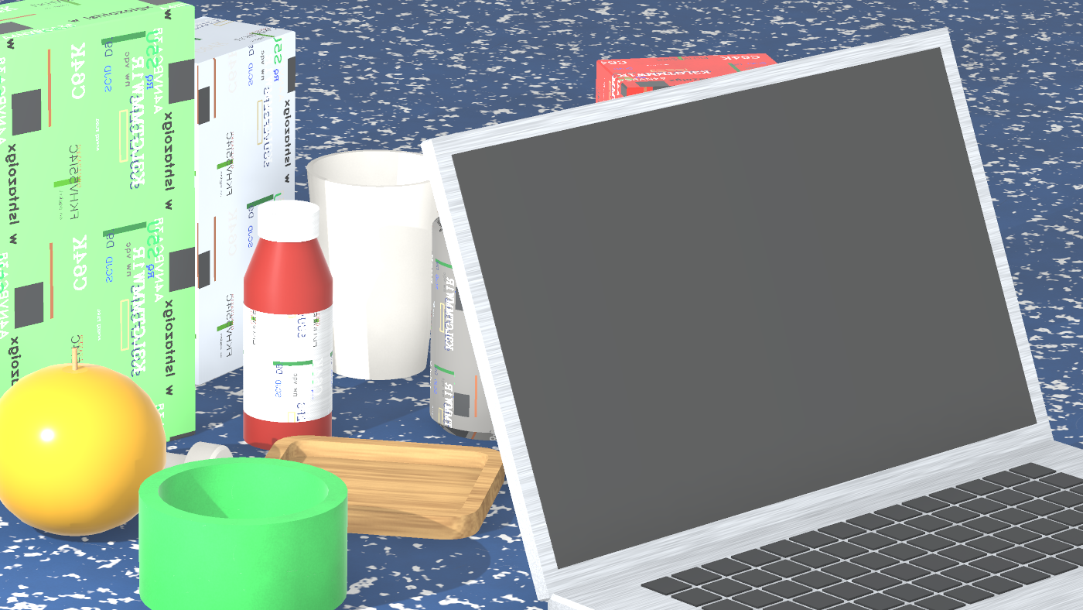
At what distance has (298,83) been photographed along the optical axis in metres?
3.02

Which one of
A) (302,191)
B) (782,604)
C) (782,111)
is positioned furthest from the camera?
(302,191)

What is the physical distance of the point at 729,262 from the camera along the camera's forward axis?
7.223 feet

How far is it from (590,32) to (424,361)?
761 mm

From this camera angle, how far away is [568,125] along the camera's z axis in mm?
2152

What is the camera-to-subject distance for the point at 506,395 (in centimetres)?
210.1

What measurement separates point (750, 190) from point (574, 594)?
233mm

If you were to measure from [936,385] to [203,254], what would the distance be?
0.39m

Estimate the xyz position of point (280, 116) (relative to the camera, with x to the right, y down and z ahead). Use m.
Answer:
(-0.134, -0.097, 2.438)

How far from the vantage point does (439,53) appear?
310.6 cm

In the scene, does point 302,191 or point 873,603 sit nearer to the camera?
point 873,603

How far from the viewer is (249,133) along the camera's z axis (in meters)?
2.42

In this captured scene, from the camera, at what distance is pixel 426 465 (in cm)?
229.2

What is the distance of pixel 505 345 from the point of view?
2105mm

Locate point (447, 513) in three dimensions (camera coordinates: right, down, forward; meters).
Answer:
(-0.044, 0.097, 2.201)

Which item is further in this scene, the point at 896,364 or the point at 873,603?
the point at 896,364

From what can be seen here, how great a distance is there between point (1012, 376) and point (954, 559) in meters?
0.18
